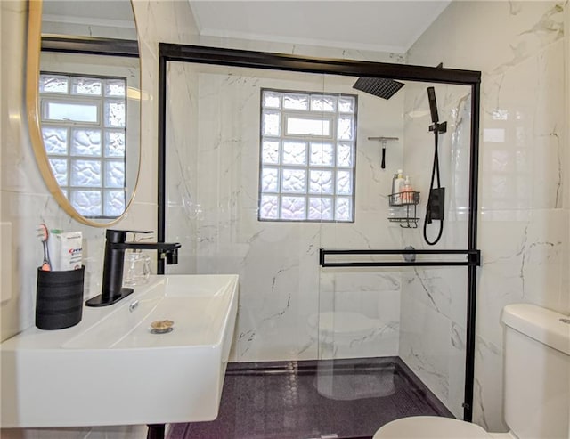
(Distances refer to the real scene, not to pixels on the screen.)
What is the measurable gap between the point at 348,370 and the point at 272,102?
1.98 metres

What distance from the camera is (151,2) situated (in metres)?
1.27

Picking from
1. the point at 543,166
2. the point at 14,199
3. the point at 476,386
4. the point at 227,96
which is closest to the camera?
the point at 14,199

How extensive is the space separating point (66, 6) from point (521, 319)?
1658 millimetres

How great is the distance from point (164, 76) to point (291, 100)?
3.26 feet

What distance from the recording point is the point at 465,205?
165 cm

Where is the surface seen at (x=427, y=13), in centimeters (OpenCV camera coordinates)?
(96, -139, 196)

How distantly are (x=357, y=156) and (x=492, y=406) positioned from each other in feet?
5.35

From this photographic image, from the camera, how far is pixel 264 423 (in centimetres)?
161

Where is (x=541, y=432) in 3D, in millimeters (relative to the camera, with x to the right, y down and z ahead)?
(823, 684, 935)

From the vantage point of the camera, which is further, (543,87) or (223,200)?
(223,200)

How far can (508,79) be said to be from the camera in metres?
1.37

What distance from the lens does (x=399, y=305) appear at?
218 cm

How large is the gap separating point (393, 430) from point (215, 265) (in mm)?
1398

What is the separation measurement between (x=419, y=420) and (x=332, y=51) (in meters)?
2.44

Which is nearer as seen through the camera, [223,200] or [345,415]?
[345,415]

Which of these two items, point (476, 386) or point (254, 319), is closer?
point (476, 386)

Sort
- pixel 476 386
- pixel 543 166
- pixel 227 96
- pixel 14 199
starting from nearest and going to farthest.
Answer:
pixel 14 199
pixel 543 166
pixel 476 386
pixel 227 96

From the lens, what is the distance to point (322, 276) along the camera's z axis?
83.4 inches

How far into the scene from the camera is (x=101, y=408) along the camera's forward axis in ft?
1.66

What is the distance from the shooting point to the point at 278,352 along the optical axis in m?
2.15

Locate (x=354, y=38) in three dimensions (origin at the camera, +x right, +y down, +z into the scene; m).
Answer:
(0.53, -1.39, 2.24)

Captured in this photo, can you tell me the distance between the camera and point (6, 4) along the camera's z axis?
1.71 feet
